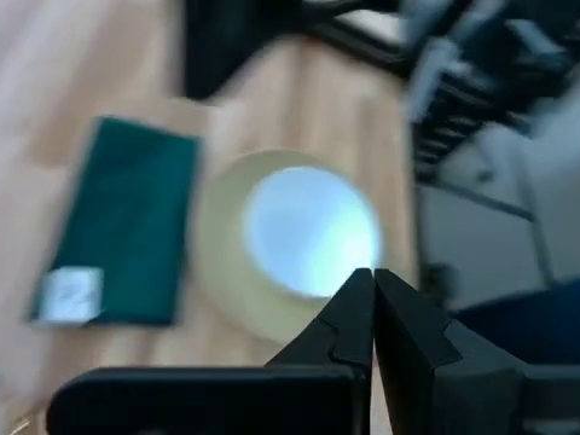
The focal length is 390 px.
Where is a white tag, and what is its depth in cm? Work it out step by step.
Location: (70, 306)
Endpoints: (69, 324), (72, 267)
Span in pixels = sqrt((72 - 69)^2 + (324 - 267)^2) = 57 px
Actual span ≈ 5.3 cm
Distance = focal length * actual span / span in pixels = 390 * 5.3 / 57 = 36.3 cm
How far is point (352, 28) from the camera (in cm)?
74.1
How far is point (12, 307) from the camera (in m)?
0.34
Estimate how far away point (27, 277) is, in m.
0.35
